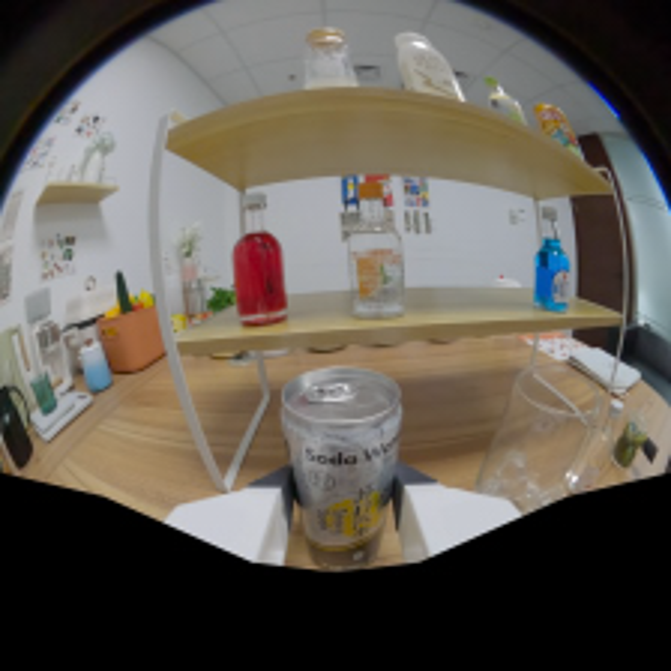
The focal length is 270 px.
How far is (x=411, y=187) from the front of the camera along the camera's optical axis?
1.726 m

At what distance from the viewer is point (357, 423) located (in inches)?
3.52

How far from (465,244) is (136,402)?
2.245 m

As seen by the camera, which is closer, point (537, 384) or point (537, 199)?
point (537, 384)

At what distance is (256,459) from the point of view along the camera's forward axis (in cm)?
26.3

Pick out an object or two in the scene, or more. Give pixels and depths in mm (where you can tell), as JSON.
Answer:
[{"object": "red-liquid bottle", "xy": [259, 268], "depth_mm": 173}, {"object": "wall shelf", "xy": [67, 193]}, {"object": "blue bottle", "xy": [552, 274], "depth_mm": 165}, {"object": "orange label", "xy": [375, 271], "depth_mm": 166}, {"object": "clear empty glass", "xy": [543, 435]}, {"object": "silver soda water can", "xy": [342, 456]}]

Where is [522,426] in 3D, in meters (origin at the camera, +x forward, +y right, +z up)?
(0.101, 0.094, -0.045)

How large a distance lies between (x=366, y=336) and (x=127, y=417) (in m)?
0.430

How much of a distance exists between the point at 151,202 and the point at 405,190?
202.5 centimetres

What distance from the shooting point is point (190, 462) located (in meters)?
0.247

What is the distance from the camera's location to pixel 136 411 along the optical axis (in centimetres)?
34.3

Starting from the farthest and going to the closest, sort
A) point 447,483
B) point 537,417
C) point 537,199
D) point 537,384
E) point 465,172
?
point 537,199 > point 465,172 > point 447,483 > point 537,384 > point 537,417

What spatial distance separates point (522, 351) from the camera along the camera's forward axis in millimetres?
484

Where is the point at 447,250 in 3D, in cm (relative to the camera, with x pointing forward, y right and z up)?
(187.3, 89.3, 69.6)

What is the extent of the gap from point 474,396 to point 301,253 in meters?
1.790

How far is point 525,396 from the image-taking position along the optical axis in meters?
0.102

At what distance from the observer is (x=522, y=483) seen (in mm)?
96
